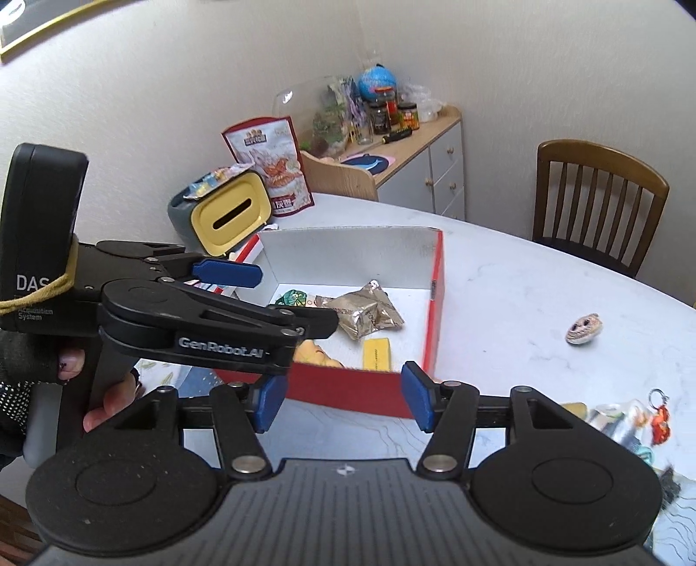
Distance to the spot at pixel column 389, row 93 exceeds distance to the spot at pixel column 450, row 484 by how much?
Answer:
90.1 cm
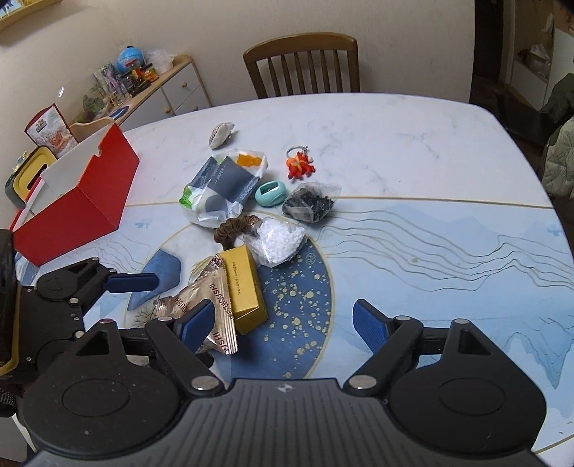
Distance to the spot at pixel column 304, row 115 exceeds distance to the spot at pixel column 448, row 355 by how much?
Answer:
39.5 cm
